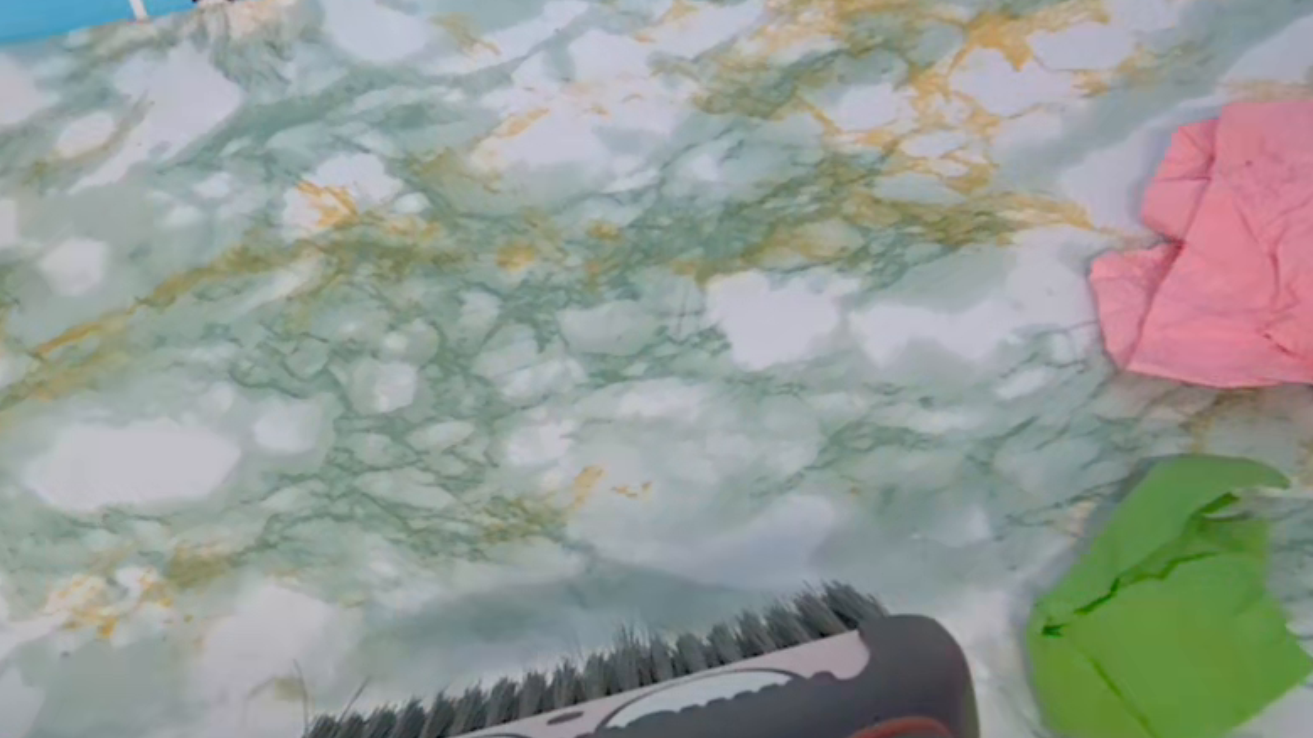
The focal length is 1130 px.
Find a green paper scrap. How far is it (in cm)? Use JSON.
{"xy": [1168, 654], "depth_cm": 30.7}
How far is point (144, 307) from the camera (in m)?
0.458
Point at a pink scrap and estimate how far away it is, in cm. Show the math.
Position in the image: (1303, 197)
Opposite edges: (1258, 384), (1297, 100)
Size in the image = √((1297 - 1258)² + (384 - 100)²) = 287 px
Physical size ≈ 8.9 cm
Depth = focal length × physical size / size in the image = 1130 × 8.9 / 287 = 35.0 cm
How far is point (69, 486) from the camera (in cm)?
42.1
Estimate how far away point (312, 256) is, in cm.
45.4
